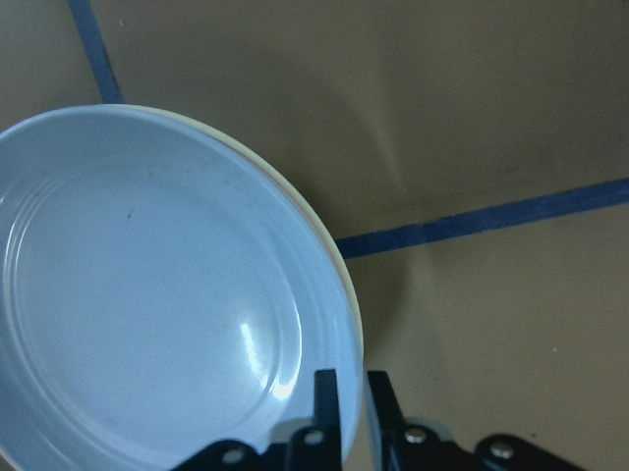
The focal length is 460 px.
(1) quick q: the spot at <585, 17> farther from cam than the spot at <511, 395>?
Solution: No.
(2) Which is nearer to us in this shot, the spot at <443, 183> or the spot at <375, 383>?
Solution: The spot at <375, 383>.
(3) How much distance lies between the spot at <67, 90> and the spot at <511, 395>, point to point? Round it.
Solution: 25cm.
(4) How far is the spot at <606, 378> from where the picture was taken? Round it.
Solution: 20cm.
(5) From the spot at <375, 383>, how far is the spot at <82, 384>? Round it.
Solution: 15cm.
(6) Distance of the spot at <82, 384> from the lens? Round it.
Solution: 22cm.
